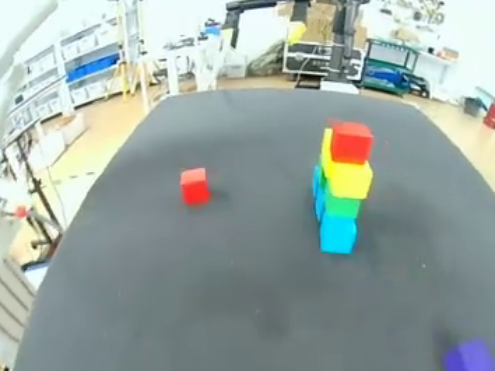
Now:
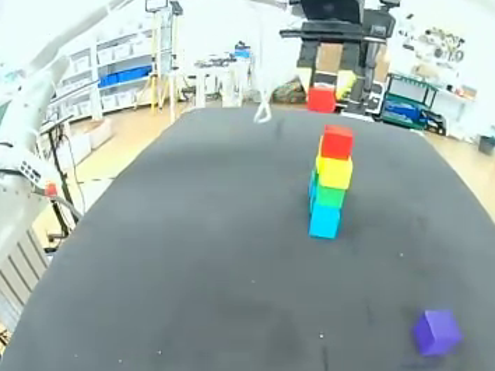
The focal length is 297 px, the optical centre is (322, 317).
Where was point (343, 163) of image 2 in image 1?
[359, 168]
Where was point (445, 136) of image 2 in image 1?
[428, 99]
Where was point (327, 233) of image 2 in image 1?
[342, 246]
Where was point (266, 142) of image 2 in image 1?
[252, 129]
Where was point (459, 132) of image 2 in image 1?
[443, 94]
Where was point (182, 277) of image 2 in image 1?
[184, 323]
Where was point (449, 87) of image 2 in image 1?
[430, 50]
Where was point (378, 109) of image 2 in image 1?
[358, 75]
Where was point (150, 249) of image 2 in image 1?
[140, 287]
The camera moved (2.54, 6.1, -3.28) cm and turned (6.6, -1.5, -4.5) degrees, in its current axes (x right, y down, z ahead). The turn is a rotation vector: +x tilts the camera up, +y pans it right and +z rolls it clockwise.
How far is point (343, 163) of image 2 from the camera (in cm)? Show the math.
In image 1: (359, 168)
Lens distortion: too large to triangulate
Estimated depth ~ 28.1 cm
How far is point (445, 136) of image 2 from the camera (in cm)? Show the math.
In image 1: (428, 99)
Lens distortion: too large to triangulate
Estimated depth ~ 350.7 cm
